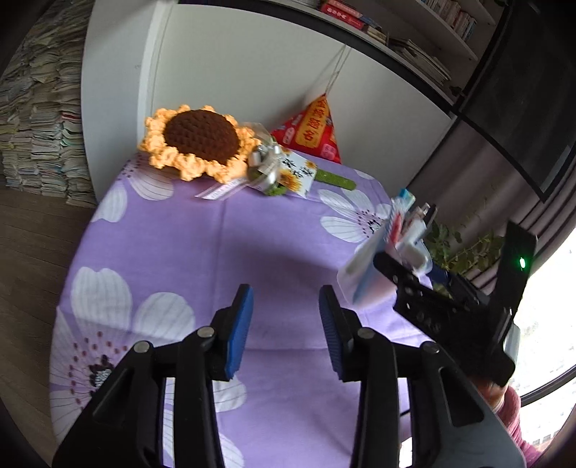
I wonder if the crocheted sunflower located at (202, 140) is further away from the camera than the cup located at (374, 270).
yes
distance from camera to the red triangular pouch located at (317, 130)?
From the viewpoint of this photo, the red triangular pouch located at (317, 130) is 51.9 cm away.
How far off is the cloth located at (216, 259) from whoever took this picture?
From where the picture was taken, the cloth located at (216, 259) is about 24.6 cm away.
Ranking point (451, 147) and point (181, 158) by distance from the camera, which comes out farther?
In terms of distance to the camera, between point (451, 147) and point (181, 158) the larger belongs to point (451, 147).
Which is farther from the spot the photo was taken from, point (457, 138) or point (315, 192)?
Between point (315, 192) and point (457, 138), the one that lies farther from the camera is point (457, 138).
